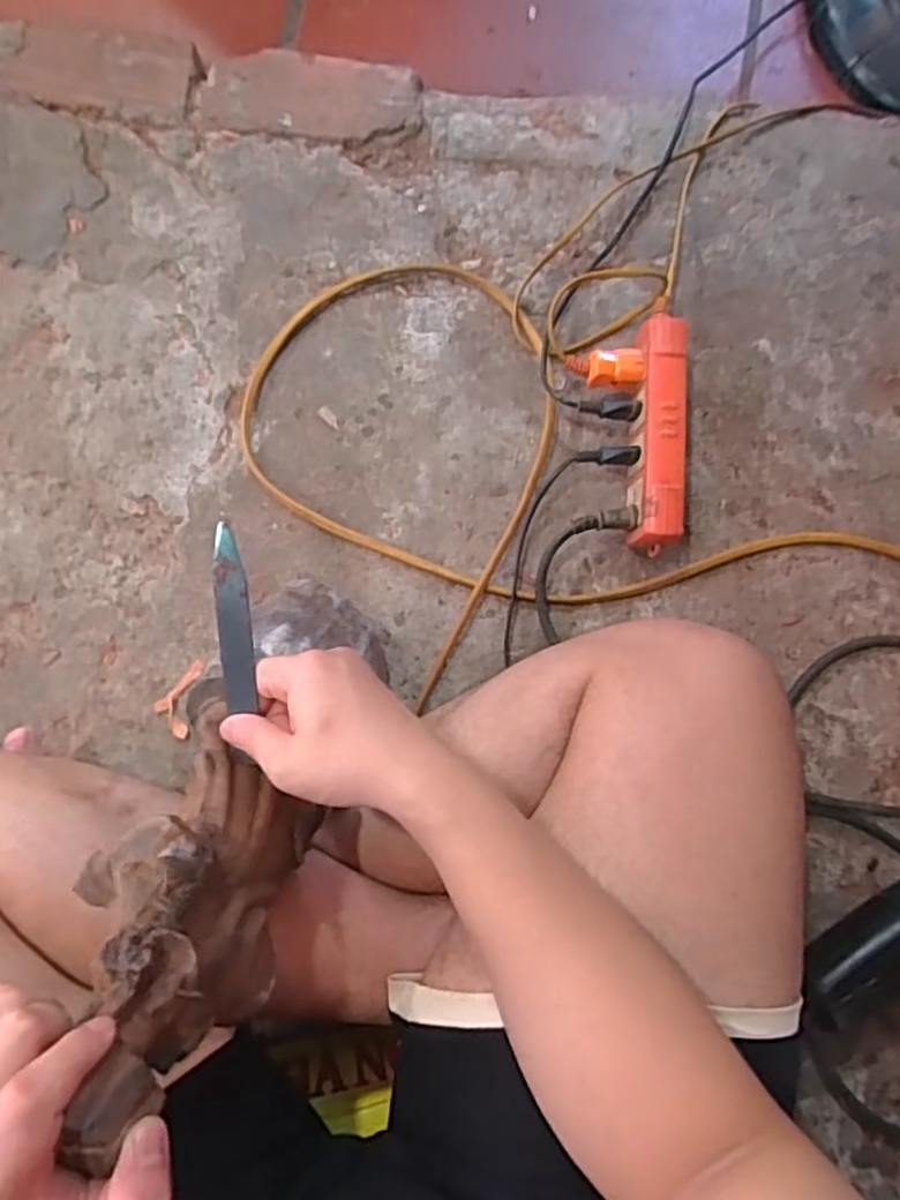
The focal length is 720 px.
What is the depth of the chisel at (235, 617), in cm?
38.8
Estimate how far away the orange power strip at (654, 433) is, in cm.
62.2
